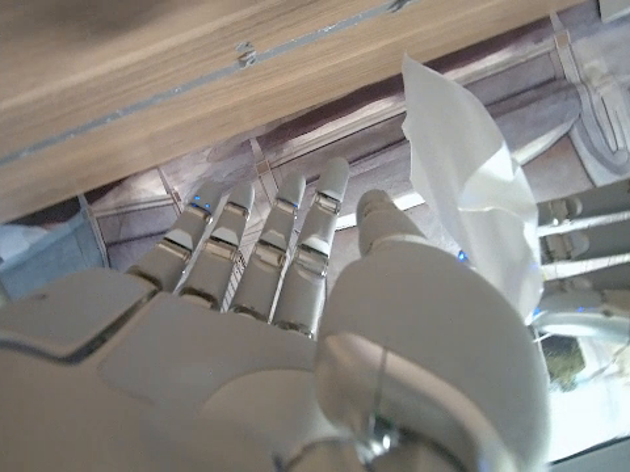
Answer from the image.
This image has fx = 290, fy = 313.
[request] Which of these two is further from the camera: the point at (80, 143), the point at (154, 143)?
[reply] The point at (154, 143).
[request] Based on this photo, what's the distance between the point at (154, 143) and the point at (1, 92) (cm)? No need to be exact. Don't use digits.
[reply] Twenty-three centimetres.
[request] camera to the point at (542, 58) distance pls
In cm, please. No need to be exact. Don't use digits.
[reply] Sixty-one centimetres.
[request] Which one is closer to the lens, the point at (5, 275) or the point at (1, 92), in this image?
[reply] The point at (1, 92).
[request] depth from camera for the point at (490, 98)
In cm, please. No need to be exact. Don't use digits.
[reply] Sixty centimetres.
